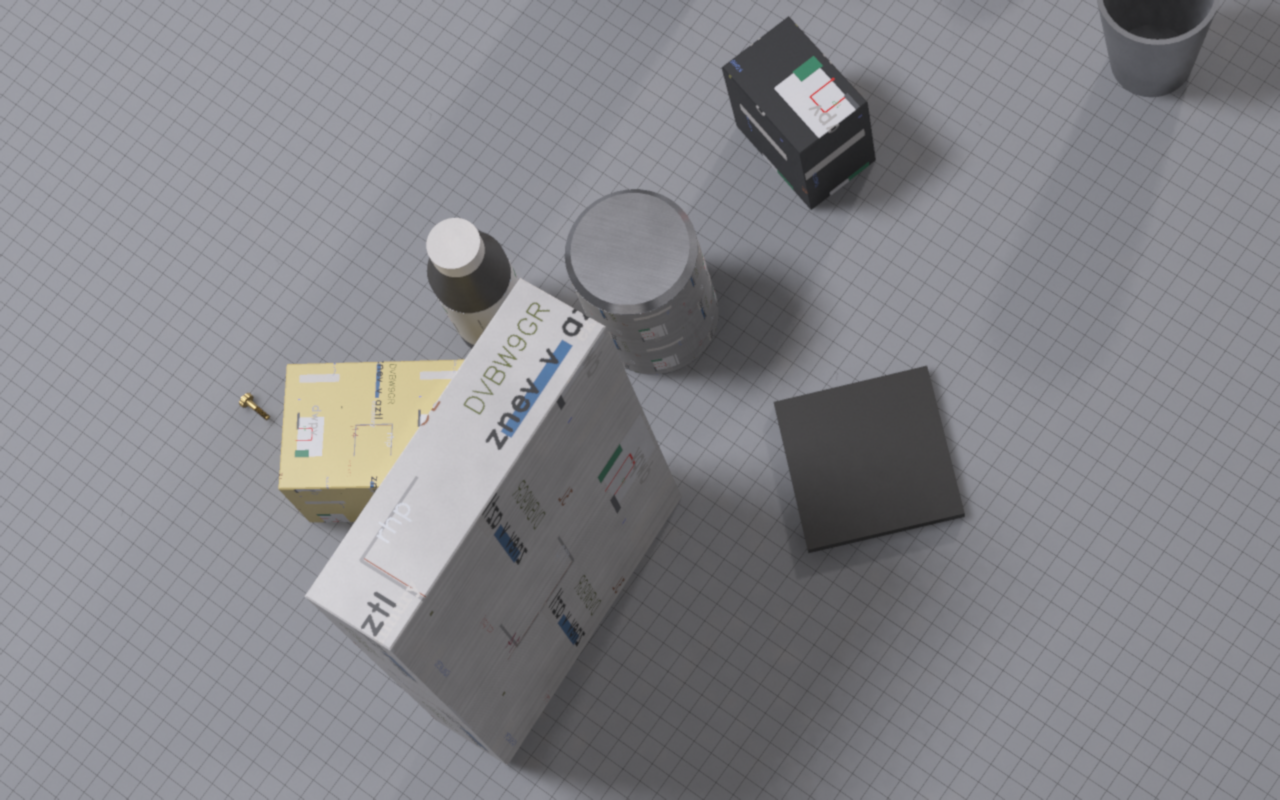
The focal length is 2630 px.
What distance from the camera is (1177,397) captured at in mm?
1488

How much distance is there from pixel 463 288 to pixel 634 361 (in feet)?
0.374

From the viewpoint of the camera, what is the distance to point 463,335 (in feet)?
5.035

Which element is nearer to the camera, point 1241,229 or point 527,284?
point 527,284

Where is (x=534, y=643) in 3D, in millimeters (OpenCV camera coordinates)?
(-56, 129, 1401)

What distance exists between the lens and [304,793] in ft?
4.878

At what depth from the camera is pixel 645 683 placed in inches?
58.23

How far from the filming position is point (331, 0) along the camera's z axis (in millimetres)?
1646

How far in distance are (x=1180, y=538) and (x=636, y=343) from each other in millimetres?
321

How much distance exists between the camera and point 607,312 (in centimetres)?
144.1

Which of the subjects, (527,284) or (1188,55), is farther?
(1188,55)

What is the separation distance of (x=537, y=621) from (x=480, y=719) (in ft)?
0.195

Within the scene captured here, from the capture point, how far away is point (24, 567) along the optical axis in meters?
1.554

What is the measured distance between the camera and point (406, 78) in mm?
1621

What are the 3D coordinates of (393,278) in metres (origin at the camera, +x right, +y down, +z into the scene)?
(-0.148, -0.073, 1.580)

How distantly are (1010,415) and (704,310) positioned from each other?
0.184 metres
